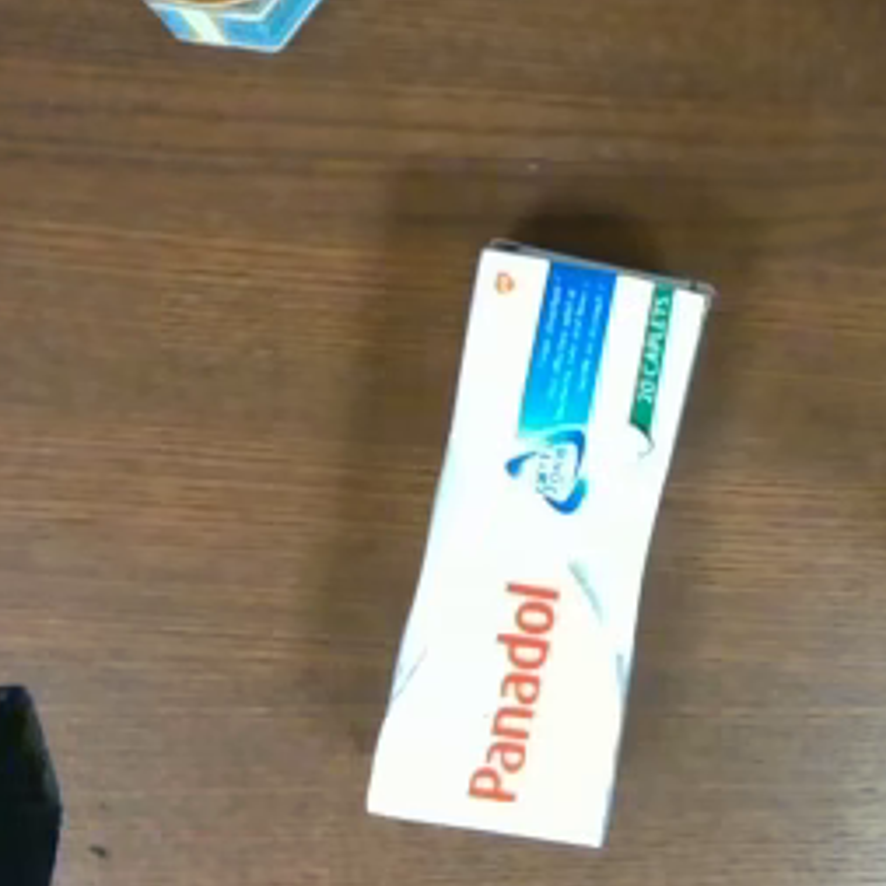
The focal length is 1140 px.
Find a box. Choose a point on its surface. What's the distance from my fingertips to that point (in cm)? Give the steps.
Where the fingertips would meet: at (603, 745), depth ≈ 9.5 cm
Box: at (506, 723), depth ≈ 23.5 cm
Ahead = object depth - fingertip depth = 23.5 - 9.5 = 14.0 cm
Right of the fingertips ≈ -2.2 cm
Down from the fingertips ≈ 4.5 cm
Straight-line distance = sqrt(ahead^2 + right^2 + down^2) = sqrt(14.0^2 + (-2.2)^2 + 4.5^2) = 14.9 cm
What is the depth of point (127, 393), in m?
0.253
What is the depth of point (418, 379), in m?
0.262
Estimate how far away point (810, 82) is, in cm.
27.7
